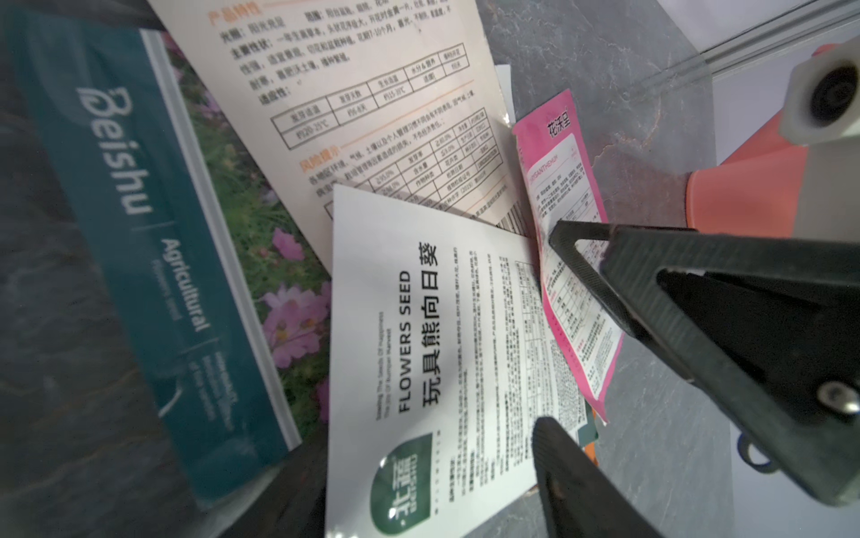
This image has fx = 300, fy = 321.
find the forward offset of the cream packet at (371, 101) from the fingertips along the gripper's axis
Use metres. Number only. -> 0.060
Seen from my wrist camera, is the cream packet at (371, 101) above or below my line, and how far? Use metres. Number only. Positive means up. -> 0.088
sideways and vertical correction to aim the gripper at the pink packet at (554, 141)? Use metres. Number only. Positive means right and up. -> (0.075, 0.068)
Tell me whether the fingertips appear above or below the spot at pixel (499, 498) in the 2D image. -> above
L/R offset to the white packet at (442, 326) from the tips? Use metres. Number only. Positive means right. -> 0.003
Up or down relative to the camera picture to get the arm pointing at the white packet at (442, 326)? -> up
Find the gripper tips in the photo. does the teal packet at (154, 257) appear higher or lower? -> higher
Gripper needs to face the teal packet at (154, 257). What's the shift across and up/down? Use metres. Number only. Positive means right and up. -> (-0.070, 0.056)
